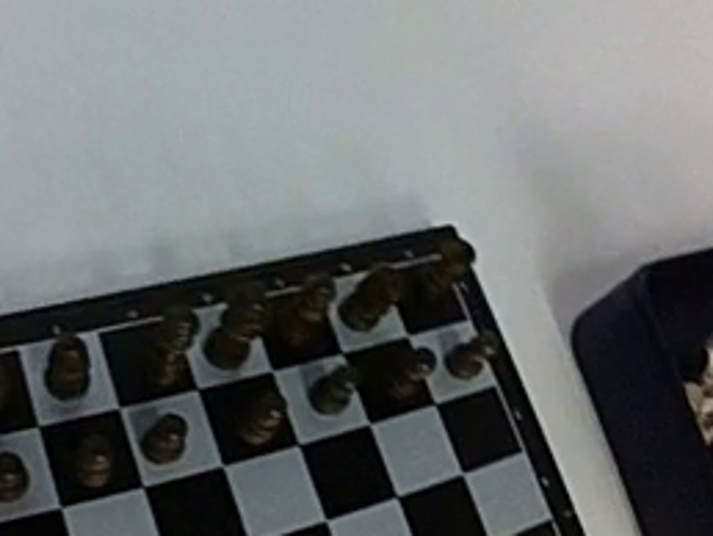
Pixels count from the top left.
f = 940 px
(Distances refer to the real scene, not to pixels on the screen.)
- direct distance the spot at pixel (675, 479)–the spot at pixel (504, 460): 0.08 m
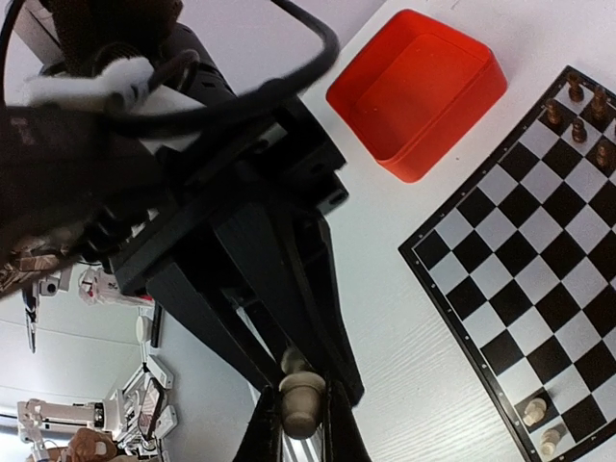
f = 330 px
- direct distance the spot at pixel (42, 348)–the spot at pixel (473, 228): 2.06 m
